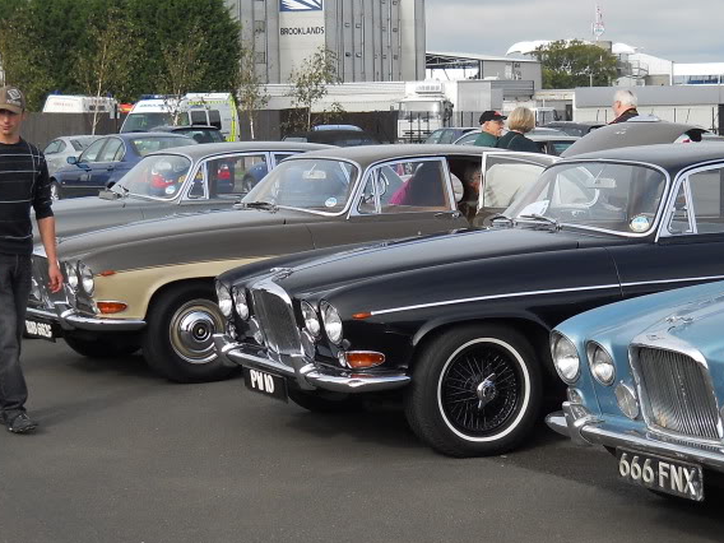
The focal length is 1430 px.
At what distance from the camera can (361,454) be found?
25.8 ft

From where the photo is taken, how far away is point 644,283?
25.5 feet

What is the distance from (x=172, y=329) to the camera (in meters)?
10.1

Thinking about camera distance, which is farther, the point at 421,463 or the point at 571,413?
the point at 421,463

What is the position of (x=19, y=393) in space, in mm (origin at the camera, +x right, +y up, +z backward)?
(-2046, -729, -8747)

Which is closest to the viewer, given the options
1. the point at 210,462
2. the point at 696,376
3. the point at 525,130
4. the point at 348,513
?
the point at 696,376

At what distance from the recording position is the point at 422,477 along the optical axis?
7.24m

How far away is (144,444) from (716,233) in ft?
11.4

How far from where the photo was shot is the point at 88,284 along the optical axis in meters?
9.94

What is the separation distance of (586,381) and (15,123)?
4.21m

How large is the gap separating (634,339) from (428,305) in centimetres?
178

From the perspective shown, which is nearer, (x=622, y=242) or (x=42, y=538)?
(x=42, y=538)

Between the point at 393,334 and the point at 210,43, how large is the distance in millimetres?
67181

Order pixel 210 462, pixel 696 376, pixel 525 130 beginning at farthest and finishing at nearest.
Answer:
1. pixel 525 130
2. pixel 210 462
3. pixel 696 376

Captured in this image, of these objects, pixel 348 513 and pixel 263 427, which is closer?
pixel 348 513

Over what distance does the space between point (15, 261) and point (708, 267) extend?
13.3 ft

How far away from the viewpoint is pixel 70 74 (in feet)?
242

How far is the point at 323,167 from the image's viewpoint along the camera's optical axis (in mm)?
11030

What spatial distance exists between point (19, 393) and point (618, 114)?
695cm

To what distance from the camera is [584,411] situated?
20.5 feet

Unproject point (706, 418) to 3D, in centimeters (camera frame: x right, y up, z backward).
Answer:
(135, -58, -553)

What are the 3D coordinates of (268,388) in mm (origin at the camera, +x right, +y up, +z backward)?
(-523, -653, -8085)

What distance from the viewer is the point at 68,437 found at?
8.55 metres
